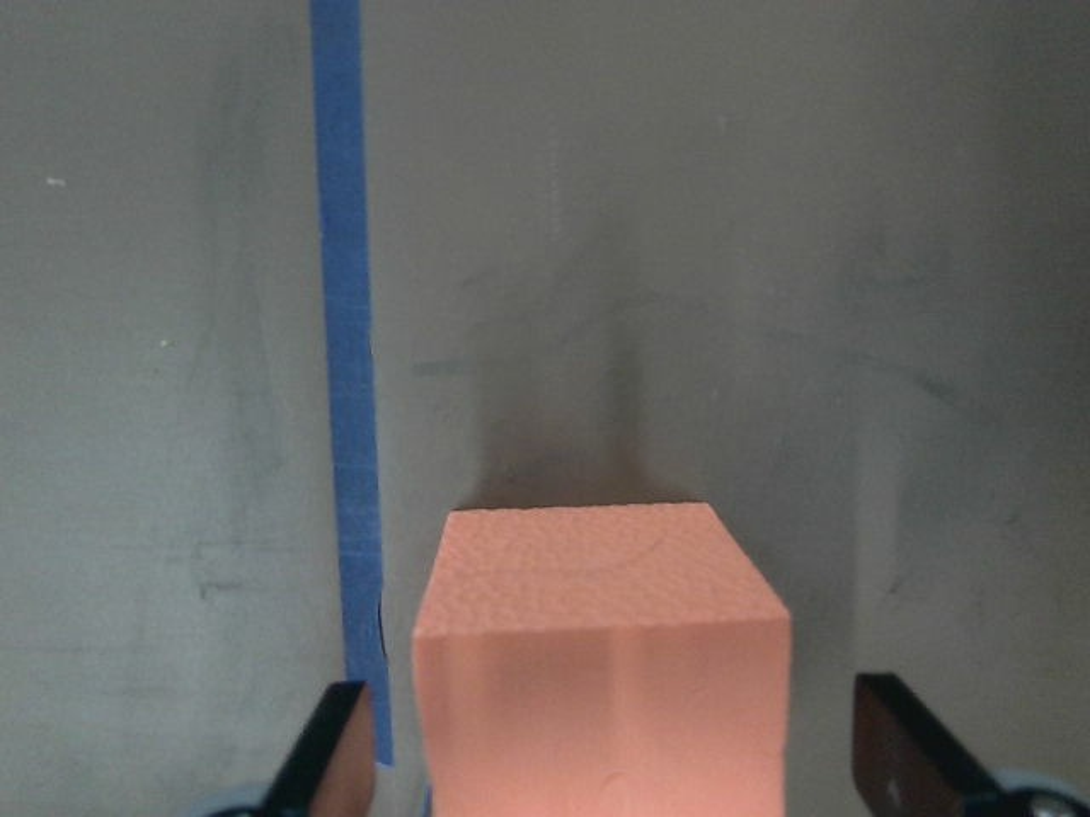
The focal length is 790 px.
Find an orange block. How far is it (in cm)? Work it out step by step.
Location: (603, 647)
Endpoints: (414, 660), (789, 660)
Span in the image = 789 - 414 = 375 px
Actual span ≈ 5.9 cm
Distance = focal length × actual span / span in the image = 790 × 5.9 / 375 = 12.4 cm
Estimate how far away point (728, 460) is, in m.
0.179
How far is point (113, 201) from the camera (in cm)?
16.6
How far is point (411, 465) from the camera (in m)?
0.178
